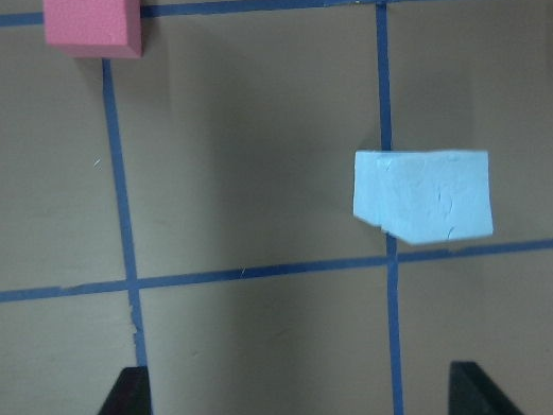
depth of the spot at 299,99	437mm
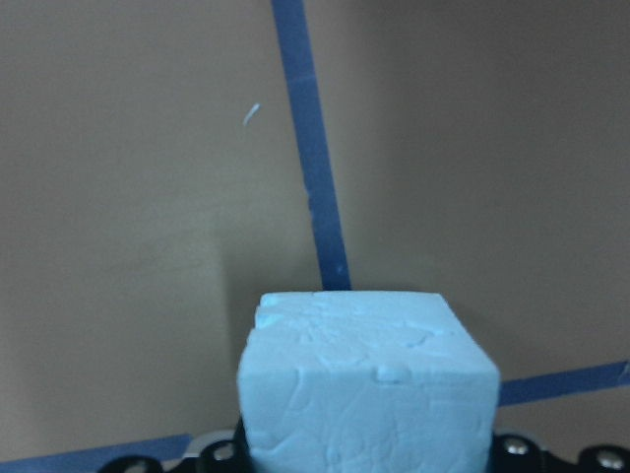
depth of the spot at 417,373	106mm
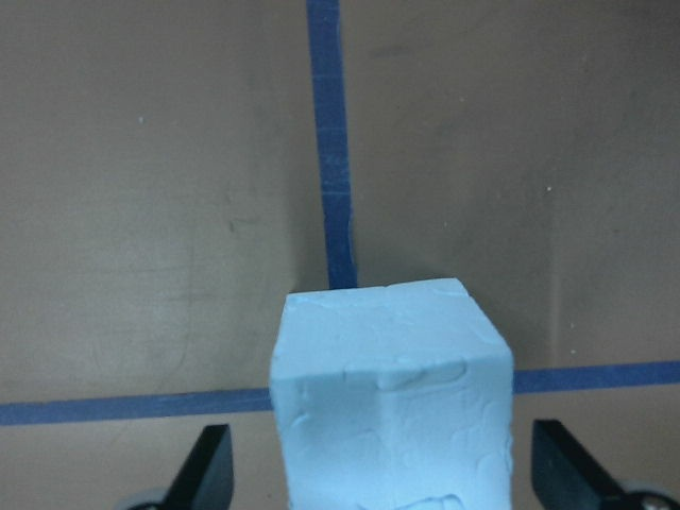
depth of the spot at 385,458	125mm
